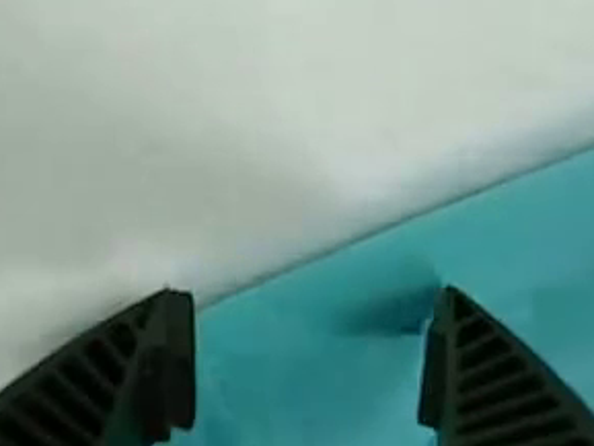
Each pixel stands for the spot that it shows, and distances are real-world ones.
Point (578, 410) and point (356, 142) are 44 mm apart.
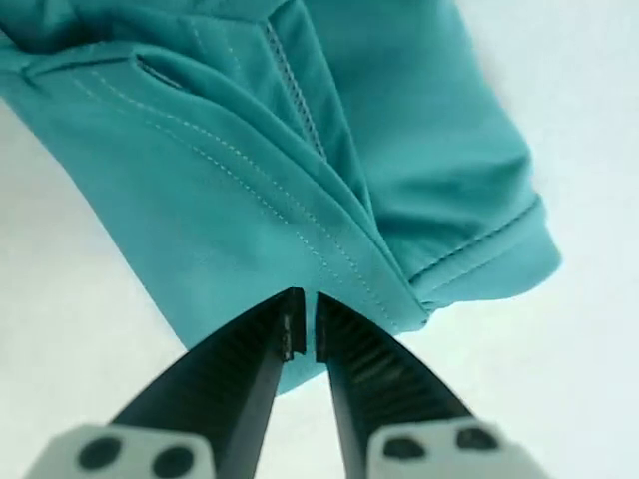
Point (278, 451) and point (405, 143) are 142 mm apart.
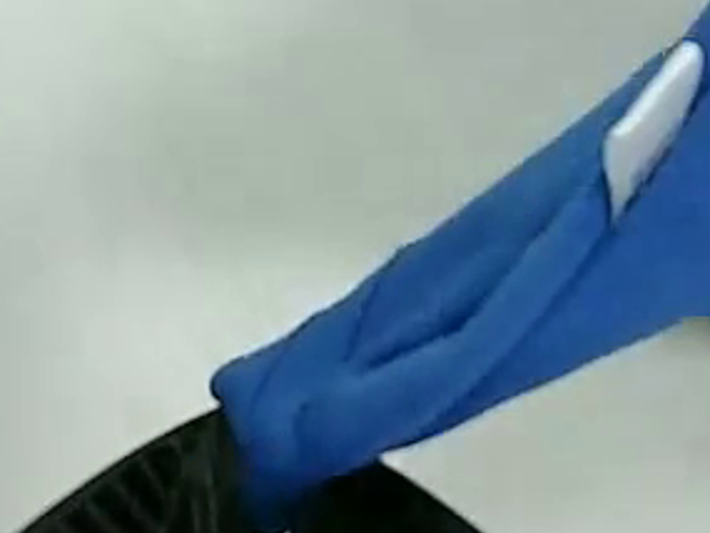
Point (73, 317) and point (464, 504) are 108 mm apart.
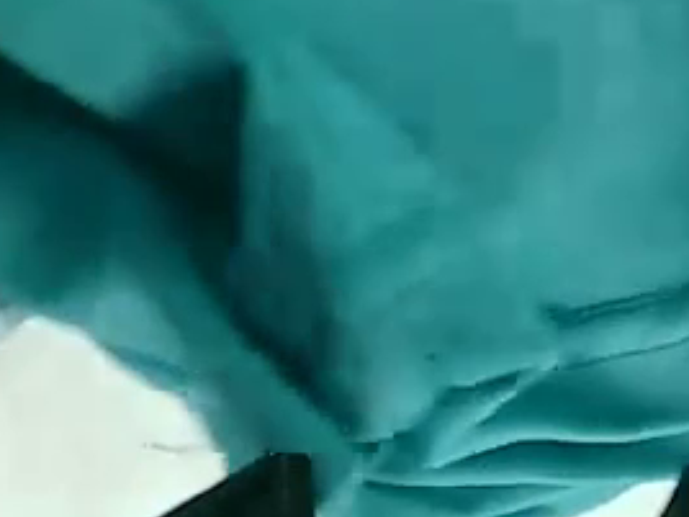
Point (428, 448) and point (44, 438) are 77 mm apart.
